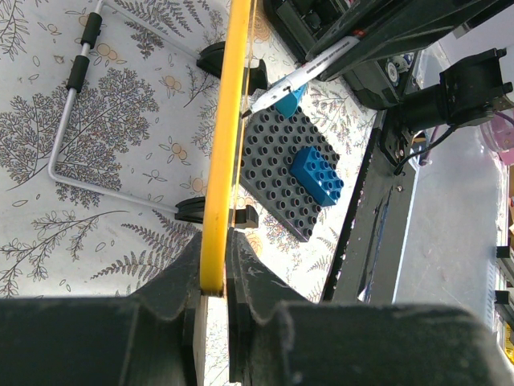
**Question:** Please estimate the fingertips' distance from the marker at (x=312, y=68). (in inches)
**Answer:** 4.9 inches

